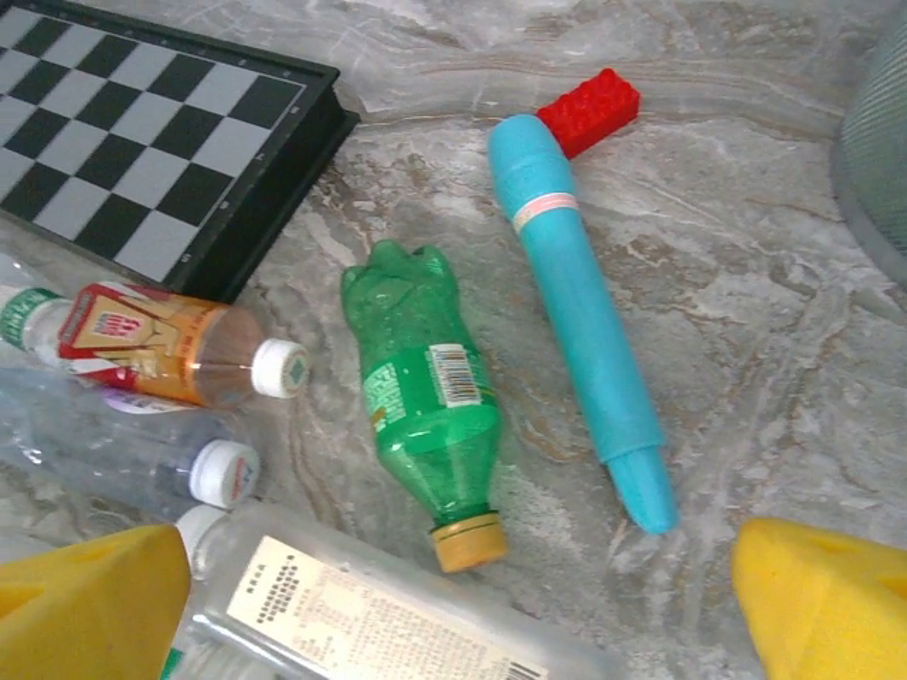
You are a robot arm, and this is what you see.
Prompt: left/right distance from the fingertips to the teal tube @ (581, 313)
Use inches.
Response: My estimate is 2.4 in to the right.

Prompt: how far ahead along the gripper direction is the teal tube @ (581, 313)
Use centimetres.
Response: Around 18.3 cm to go.

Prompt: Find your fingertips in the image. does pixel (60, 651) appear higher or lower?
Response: Pixel (60, 651) is lower in the image.

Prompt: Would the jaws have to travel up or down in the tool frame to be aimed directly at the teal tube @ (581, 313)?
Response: It's down.

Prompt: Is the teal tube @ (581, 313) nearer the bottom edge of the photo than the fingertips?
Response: No.

